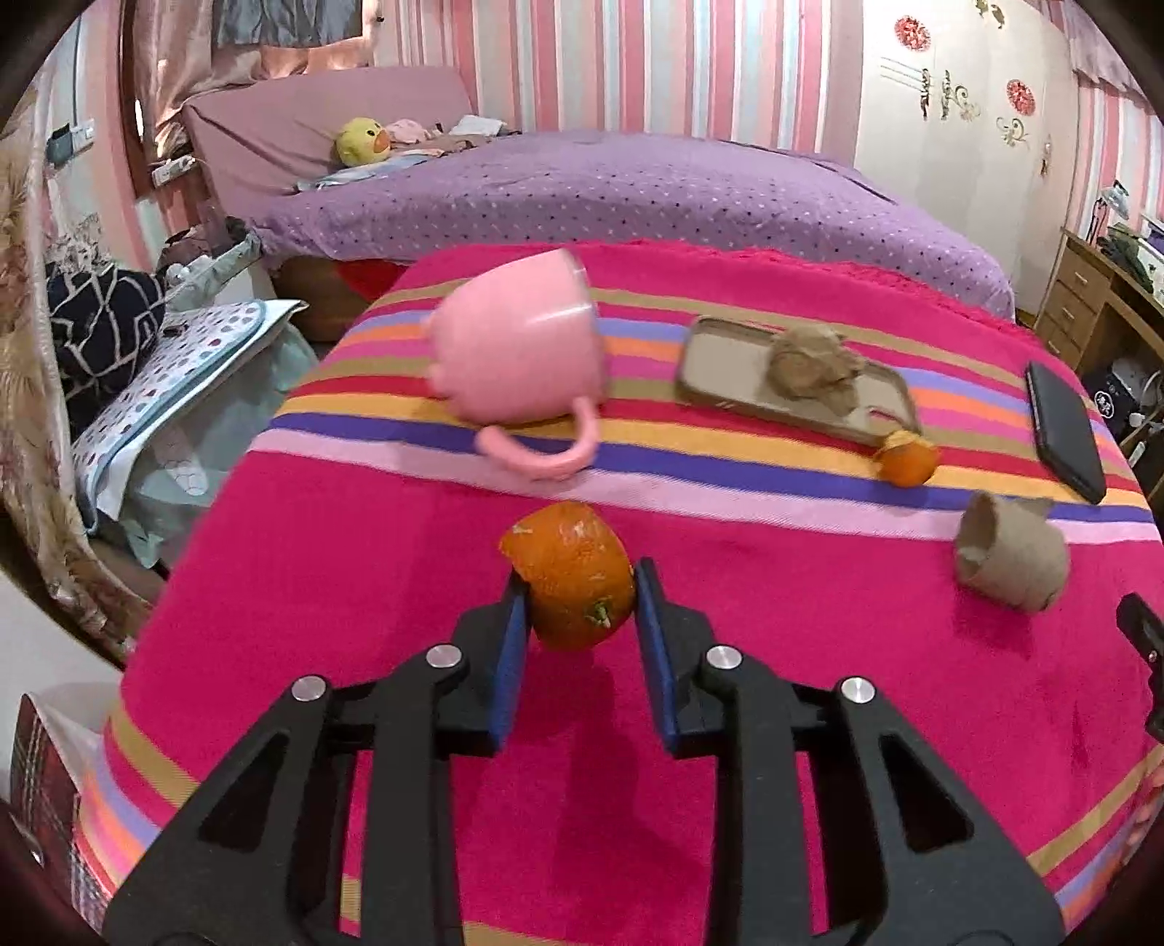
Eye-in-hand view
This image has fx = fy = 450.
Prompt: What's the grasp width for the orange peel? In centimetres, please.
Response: 2.6

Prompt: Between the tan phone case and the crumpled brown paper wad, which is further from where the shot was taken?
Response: tan phone case

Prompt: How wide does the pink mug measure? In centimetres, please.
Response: 7.4

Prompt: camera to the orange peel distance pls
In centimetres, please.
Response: 10.1

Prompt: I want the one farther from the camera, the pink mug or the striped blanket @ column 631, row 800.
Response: pink mug

